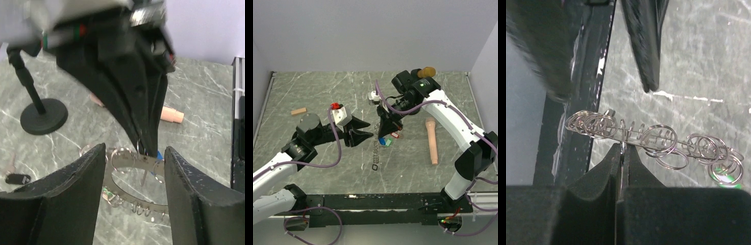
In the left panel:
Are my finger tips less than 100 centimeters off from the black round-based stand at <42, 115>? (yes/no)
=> Yes
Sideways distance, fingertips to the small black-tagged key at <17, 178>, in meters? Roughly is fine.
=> Roughly 0.25 meters to the left for the small black-tagged key at <17, 178>.
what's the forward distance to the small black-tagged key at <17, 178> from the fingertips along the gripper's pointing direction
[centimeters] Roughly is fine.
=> Still 11 centimeters.
